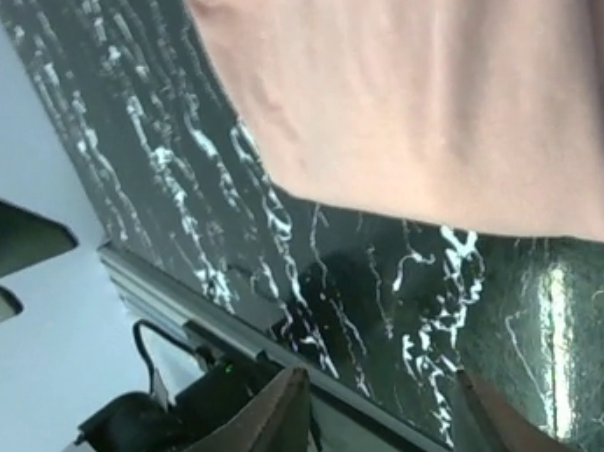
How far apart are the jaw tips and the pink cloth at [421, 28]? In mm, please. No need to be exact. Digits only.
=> 112
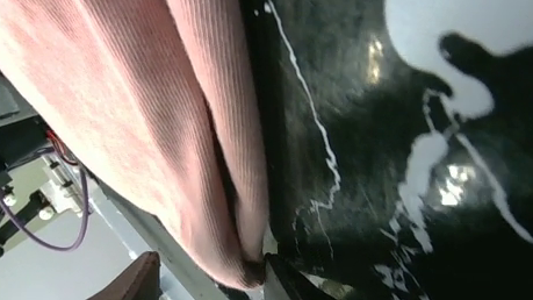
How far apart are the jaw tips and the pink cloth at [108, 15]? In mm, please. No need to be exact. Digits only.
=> 90
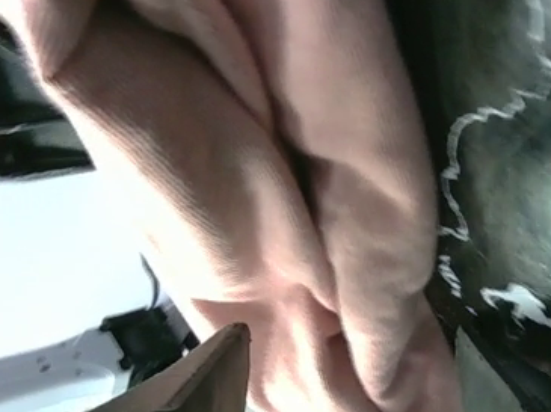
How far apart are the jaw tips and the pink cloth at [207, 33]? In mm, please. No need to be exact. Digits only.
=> 82
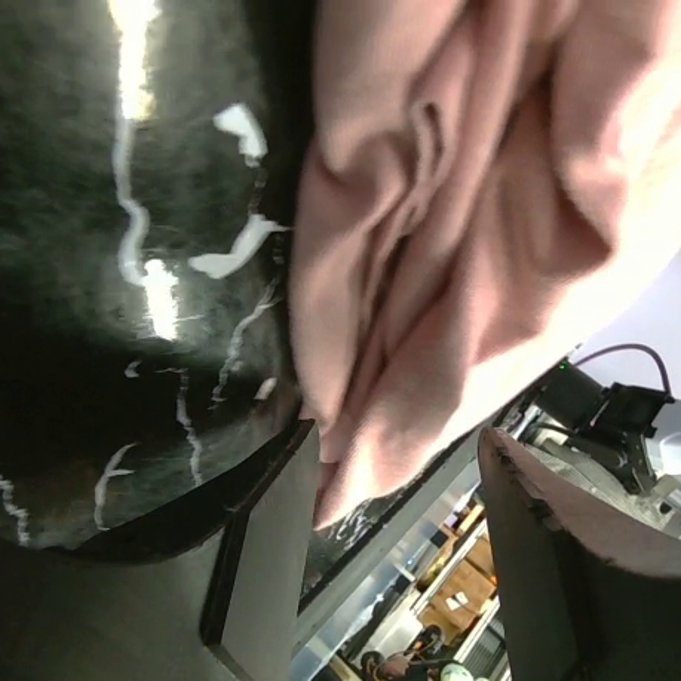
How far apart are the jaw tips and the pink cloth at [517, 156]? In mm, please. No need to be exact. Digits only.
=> 78
